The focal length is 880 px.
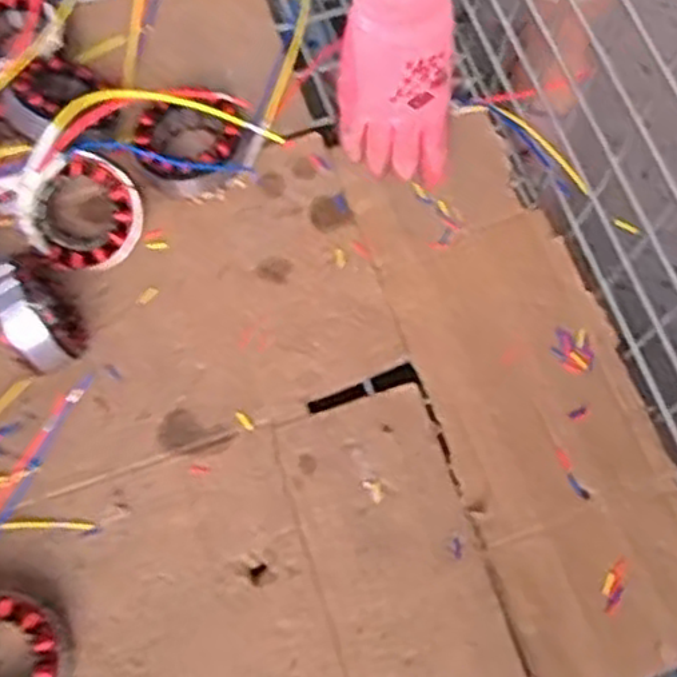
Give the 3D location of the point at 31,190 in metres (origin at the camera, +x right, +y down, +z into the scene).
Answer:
(-0.218, -0.105, 0.609)

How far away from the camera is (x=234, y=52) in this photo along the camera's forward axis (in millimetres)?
743

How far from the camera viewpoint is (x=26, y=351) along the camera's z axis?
594 millimetres

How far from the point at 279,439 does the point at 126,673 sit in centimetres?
18.3

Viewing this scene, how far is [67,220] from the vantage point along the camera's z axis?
2.209 feet

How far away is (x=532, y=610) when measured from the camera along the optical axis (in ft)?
1.979

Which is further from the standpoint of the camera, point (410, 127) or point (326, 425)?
point (326, 425)

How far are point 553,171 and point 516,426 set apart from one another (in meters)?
0.189

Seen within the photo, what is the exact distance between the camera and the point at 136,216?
0.636 metres

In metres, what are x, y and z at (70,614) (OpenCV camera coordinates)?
(-0.181, 0.185, 0.599)

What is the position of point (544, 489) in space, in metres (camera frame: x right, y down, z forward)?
(0.143, 0.104, 0.625)

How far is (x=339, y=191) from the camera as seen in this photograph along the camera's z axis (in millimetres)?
687

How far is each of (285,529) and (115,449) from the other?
135 millimetres

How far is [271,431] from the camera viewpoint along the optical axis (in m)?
0.637

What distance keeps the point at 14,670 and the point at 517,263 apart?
46.0cm

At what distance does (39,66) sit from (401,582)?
465 mm

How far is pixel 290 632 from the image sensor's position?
1.978 feet

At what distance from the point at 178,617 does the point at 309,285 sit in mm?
254

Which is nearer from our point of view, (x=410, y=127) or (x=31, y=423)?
(x=410, y=127)

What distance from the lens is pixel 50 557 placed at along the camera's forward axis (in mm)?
611
